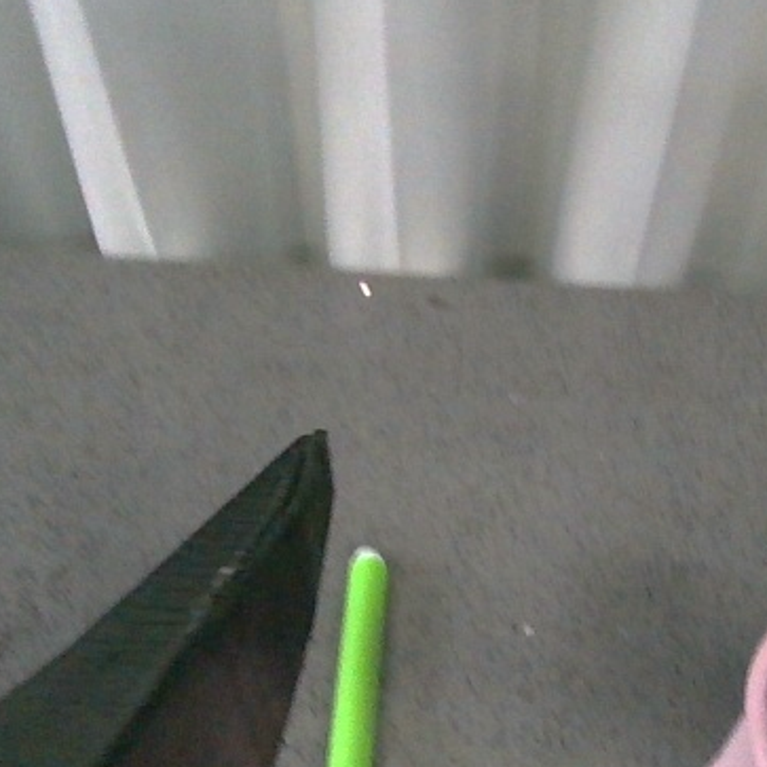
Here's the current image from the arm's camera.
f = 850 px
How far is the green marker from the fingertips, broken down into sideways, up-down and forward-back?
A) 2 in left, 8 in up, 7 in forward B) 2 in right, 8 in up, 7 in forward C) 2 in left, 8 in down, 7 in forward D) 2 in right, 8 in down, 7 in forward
C
